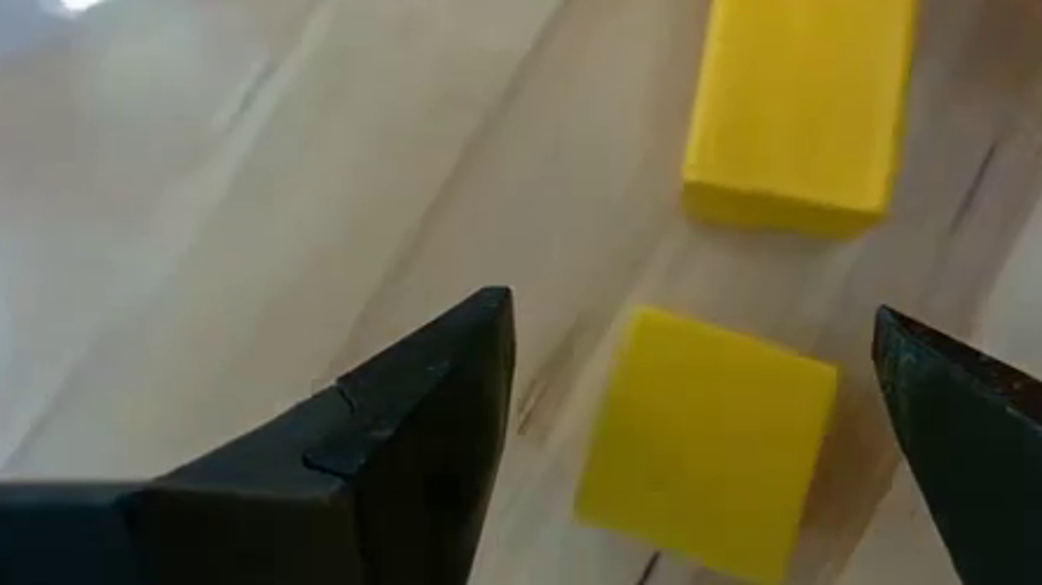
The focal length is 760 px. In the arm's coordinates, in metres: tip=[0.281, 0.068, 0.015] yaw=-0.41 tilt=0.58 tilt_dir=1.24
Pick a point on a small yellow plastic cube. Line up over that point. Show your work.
Small yellow plastic cube: at (705, 443)
Spot straight below the gripper: (688, 321)
Error right in the image ≈ 0.002 m
Error up in the image ≈ -0.017 m
Image right, in the arm's axes = (cos(yaw), sin(yaw)) = (cos(-0.41), sin(-0.41)) = (0.917, -0.399)
Image up, in the arm's axes = (-sin(yaw), cos(yaw)) = (0.399, 0.917)
Move = error right * image right + error up * image up = 0.002 * (0.917, -0.399) + (-0.017) * (0.399, 0.917) = (-0.005, -0.016) m
New position = tip + move = (0.281, 0.068) + (-0.005, -0.016) = (0.276, 0.052) m
Distance to move = sqrt((-0.005)^2 + (-0.016)^2) = 0.017 m
Lined up to begin with (within 0.02 m)? 0.017 < 0.02, so yes
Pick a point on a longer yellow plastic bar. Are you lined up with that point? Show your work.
Longer yellow plastic bar: at (811, 15)
Spot straight below the gripper: (688, 321)
Error right in the image ≈ 0.020 m
Error up in the image ≈ 0.045 m
Image right, in the arm's axes = (cos(yaw), sin(yaw)) = (cos(-0.41), sin(-0.41)) = (0.917, -0.399)
Image up, in the arm's axes = (-sin(yaw), cos(yaw)) = (0.399, 0.917)
Move = error right * image right + error up * image up = 0.020 * (0.917, -0.399) + 0.045 * (0.399, 0.917) = (0.036, 0.033) m
New position = tip + move = (0.281, 0.068) + (0.036, 0.033) = (0.317, 0.101) m
Distance to move = sqrt(0.036^2 + 0.033^2) = 0.049 m
Lined up (within 0.02 m)? 0.049 >= 0.02, so no
